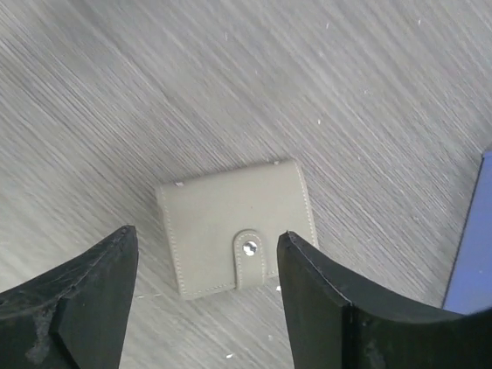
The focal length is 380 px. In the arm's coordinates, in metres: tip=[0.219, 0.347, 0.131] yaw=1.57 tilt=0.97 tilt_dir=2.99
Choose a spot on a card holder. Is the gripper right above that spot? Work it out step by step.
Card holder: pixel (229, 210)
Spot straight below the gripper: (173, 232)
Offset right in the picture ≈ 0.040 m
Offset up in the picture ≈ 0.016 m
Picture right, in the arm's axes = (cos(yaw), sin(yaw)) = (cos(1.57), sin(1.57)) = (0.001, 1.000)
Picture up, in the arm's axes = (-sin(yaw), cos(yaw)) = (-1.000, 0.001)
Move = offset right * picture right + offset up * picture up = 0.040 * (0.001, 1.000) + 0.016 * (-1.000, 0.001) = (-0.016, 0.040) m
Goal = tip + move = (0.219, 0.347) + (-0.016, 0.040) = (0.203, 0.387) m
Length of the move = sqrt((-0.016)^2 + 0.040^2) = 0.043 m
Lined up (within 0.02 m)? 0.043 >= 0.02, so no
